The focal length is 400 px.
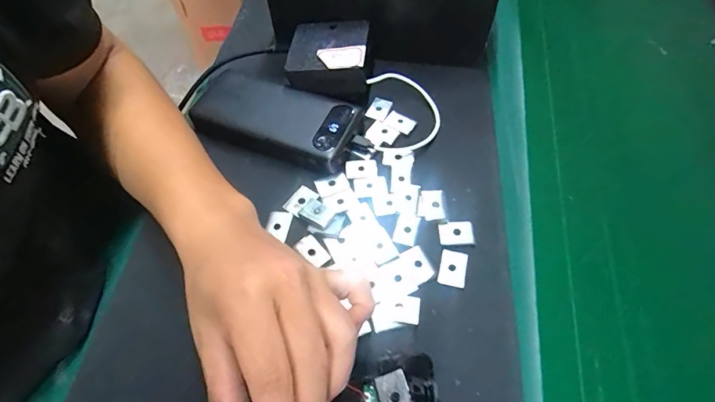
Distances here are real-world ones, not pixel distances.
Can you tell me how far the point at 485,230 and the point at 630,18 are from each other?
1066mm

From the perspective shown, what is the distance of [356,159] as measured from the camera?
1.214 feet

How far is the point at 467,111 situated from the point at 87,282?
37.4 centimetres

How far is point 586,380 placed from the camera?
0.911 ft

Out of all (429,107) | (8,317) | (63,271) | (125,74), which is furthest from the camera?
(429,107)

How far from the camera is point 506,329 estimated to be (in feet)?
0.934

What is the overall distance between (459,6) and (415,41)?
0.066m

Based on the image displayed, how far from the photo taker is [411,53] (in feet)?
1.506

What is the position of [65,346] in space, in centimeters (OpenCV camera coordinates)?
(-20.9, 10.4, 28.3)

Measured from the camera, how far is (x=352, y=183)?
0.354 m

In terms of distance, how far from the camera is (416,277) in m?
0.306

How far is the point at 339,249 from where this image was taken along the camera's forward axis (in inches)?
12.58

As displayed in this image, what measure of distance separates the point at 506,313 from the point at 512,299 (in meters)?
0.013

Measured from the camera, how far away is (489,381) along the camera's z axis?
0.876ft

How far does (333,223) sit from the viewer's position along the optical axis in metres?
0.328

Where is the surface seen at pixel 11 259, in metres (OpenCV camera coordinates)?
(-0.202, 0.034, 0.230)

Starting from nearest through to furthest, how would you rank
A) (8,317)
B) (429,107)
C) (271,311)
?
(271,311)
(8,317)
(429,107)

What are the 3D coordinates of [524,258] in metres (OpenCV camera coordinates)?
(0.132, 0.046, 0.313)

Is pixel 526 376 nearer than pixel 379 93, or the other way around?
pixel 526 376

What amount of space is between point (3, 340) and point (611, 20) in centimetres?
142.1

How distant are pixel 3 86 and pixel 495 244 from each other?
32.9cm

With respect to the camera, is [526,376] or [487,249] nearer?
[526,376]

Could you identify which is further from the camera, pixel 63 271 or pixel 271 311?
pixel 63 271
